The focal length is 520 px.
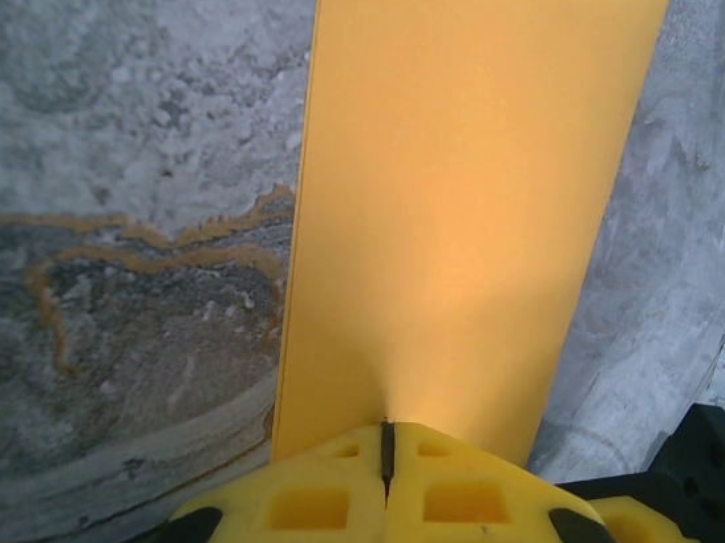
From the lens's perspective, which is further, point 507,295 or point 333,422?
point 507,295

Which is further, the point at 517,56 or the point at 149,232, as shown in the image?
the point at 517,56

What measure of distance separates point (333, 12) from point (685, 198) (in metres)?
0.213

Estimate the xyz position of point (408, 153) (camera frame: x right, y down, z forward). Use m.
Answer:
(0.007, -0.017, 0.074)

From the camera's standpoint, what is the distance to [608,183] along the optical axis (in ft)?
0.461

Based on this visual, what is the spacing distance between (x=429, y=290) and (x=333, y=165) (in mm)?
34

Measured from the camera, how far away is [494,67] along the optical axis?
8.2 centimetres

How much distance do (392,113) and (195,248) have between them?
0.032m

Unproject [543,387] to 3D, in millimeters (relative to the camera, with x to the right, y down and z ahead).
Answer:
(55, 35, 157)

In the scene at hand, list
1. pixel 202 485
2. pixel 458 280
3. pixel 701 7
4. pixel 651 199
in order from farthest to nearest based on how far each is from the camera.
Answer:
pixel 651 199
pixel 701 7
pixel 458 280
pixel 202 485

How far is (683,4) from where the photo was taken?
0.138m

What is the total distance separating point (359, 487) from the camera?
0.227ft

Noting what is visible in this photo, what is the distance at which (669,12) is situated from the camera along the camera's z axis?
0.436 ft

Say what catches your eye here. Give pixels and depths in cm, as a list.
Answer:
- desk (104,138): 4.5 cm

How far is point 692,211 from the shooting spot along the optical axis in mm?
236

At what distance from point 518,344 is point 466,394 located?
2.2 centimetres

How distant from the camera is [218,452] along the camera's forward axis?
2.66 inches

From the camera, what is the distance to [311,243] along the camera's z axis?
67mm
